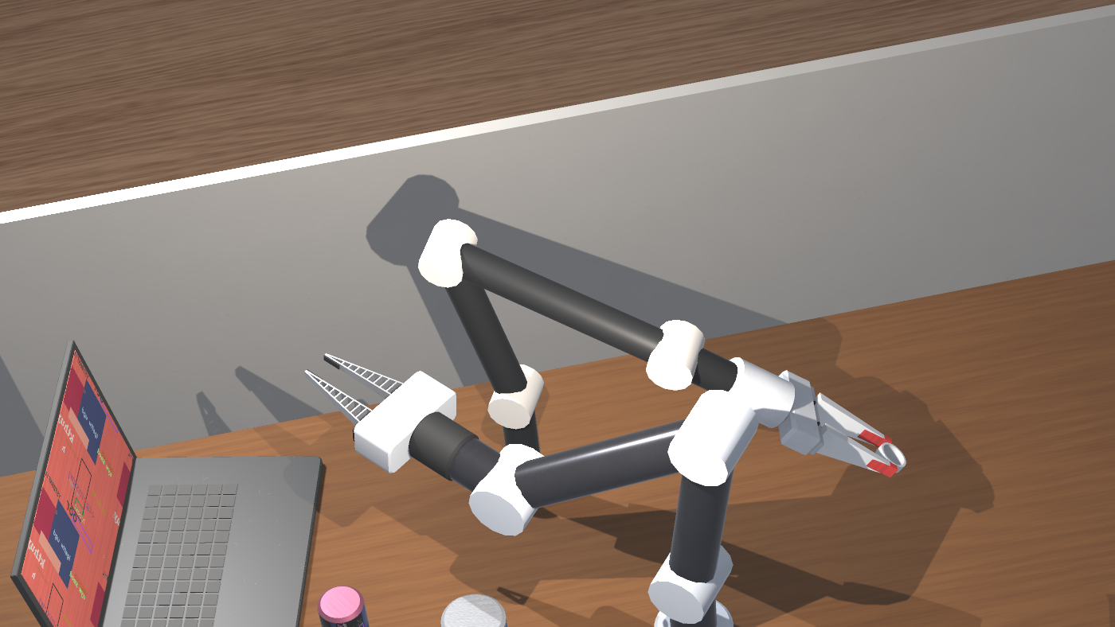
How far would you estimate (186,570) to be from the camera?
3250 millimetres

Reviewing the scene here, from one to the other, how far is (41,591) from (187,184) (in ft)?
1.814

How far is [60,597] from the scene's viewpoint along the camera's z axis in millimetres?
3094

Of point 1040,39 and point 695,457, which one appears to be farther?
point 1040,39

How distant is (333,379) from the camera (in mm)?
3583

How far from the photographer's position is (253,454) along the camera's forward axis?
3388 mm

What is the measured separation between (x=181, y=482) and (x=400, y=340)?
14.75 inches

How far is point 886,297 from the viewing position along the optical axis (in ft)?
12.068

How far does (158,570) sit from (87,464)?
15.6 cm

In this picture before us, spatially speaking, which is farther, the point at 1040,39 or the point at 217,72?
the point at 217,72

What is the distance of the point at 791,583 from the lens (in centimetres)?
318.3

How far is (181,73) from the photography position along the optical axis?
15.998 ft

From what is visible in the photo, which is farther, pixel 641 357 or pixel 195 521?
pixel 195 521

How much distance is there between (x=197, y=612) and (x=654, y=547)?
54.9 centimetres

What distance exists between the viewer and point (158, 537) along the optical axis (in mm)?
3289

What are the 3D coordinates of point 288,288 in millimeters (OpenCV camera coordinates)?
(-344, -32, 3448)

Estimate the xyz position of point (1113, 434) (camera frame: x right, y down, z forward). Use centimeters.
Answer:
(68.2, 14.9, 330.4)
